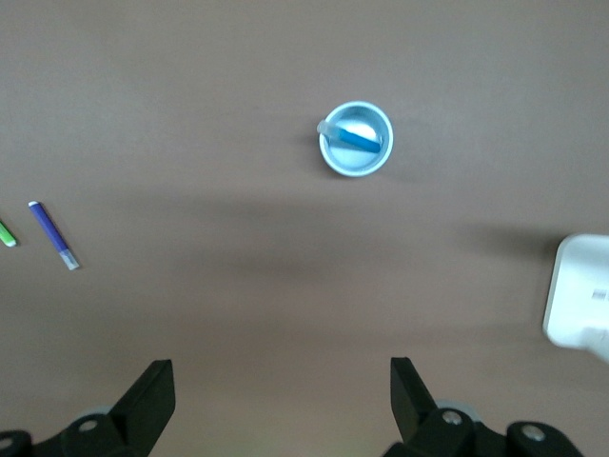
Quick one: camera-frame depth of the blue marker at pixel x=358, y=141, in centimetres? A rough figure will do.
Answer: Looks like 49 cm.
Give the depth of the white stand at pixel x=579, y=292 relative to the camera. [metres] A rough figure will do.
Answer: About 0.53 m from the camera.
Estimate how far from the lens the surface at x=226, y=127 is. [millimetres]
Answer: About 564 mm.
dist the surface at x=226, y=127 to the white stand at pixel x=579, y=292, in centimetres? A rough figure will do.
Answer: Best guess: 58 cm.
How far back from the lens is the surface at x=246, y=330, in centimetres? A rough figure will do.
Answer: 62 cm, roughly.
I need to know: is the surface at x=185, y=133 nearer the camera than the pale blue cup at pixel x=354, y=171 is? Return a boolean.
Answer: false
